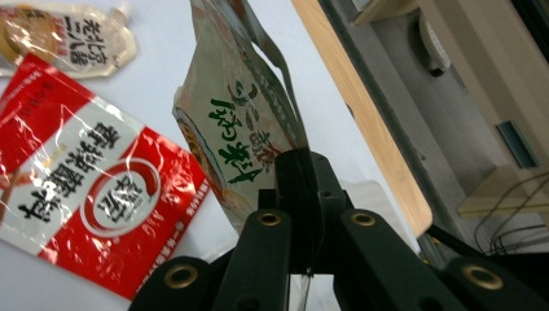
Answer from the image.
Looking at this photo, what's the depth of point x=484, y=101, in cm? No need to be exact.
119 cm from the camera.
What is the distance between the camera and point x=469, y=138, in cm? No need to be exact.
Estimated at 169 cm.
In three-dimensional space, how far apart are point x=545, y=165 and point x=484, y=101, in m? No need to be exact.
Best guess: 0.33 m.
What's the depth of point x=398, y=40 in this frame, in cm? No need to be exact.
Looks like 167 cm.
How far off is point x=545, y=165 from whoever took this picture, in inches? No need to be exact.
It's roughly 44 in from the lens.
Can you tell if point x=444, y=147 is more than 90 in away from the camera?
no
